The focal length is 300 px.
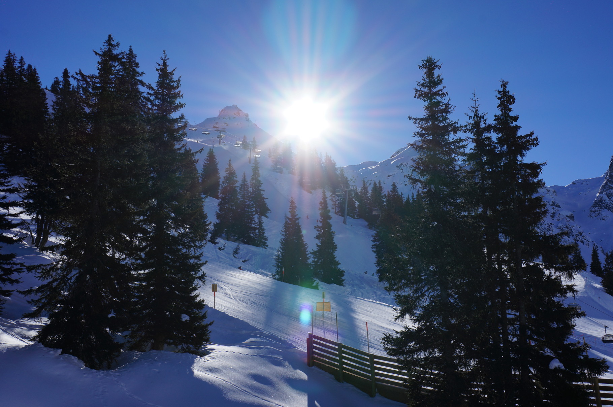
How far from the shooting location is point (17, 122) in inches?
933

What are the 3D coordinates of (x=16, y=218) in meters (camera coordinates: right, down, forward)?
(-26.73, 1.40, 27.62)

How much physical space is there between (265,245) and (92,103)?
141ft

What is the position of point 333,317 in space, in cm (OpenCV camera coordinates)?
(197, 843, 2208)

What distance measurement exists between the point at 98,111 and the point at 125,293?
718cm

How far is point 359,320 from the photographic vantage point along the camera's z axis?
2250 centimetres

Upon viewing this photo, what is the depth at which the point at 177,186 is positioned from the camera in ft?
47.5

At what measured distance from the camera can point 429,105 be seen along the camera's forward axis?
503 inches

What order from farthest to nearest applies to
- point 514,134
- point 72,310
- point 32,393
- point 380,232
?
point 380,232, point 514,134, point 72,310, point 32,393

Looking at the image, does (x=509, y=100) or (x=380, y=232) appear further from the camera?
(x=380, y=232)

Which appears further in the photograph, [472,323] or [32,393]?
[472,323]

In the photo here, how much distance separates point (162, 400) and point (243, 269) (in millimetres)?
29607

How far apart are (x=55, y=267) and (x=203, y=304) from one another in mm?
5909

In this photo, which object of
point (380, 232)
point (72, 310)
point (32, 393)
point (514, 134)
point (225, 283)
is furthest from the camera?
point (380, 232)

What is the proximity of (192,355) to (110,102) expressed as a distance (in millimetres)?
10375

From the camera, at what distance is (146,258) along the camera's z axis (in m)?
13.5

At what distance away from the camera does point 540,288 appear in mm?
11125

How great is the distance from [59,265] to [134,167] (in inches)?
190

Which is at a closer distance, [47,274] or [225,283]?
[47,274]

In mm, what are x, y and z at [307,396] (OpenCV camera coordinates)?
(30, 6826, 10625)

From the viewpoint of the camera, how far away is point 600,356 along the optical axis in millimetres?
26594

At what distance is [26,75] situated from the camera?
3806cm

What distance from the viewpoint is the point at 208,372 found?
33.3ft
